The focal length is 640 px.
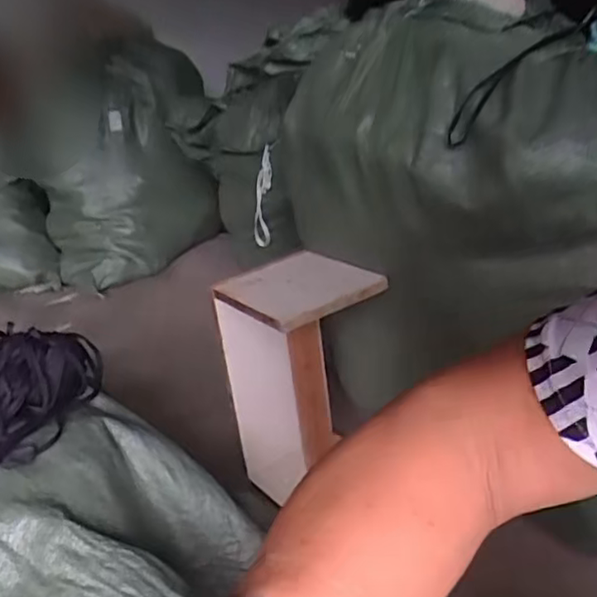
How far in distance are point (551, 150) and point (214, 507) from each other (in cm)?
63.6

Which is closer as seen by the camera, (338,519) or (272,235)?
(338,519)

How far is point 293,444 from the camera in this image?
126.2 cm

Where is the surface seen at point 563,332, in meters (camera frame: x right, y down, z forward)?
(0.110, 0.014, 0.265)

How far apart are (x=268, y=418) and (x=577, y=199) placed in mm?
686

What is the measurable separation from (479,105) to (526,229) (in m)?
0.166

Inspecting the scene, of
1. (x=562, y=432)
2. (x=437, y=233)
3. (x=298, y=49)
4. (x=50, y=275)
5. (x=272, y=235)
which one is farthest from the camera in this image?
(x=50, y=275)

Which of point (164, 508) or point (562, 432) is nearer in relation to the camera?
point (562, 432)

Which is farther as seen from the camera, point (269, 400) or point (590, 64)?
point (269, 400)

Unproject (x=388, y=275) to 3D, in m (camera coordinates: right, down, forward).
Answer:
(0.148, -0.038, 1.041)

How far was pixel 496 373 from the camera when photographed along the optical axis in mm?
282

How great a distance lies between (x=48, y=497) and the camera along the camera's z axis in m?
0.706

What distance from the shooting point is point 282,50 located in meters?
1.137

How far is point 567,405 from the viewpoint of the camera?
0.248 metres

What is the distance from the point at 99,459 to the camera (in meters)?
0.788

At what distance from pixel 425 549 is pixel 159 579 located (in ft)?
1.635

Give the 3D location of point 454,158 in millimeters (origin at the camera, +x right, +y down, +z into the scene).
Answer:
(205, -184, 840)

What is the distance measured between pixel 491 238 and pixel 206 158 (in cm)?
138.9

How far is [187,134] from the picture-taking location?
2076mm

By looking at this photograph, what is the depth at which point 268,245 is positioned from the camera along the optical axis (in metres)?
1.727

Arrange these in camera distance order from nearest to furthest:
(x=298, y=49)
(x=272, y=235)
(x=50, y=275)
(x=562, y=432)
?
(x=562, y=432) < (x=298, y=49) < (x=272, y=235) < (x=50, y=275)

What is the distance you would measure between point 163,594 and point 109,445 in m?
0.225

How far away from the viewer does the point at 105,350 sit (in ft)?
8.214
